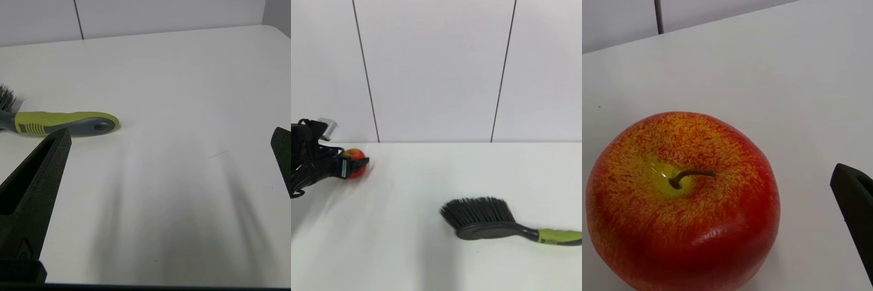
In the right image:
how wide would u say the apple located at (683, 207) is The apple located at (683, 207): about 0.077 metres.
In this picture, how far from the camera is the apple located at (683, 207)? Approximately 0.120 metres.
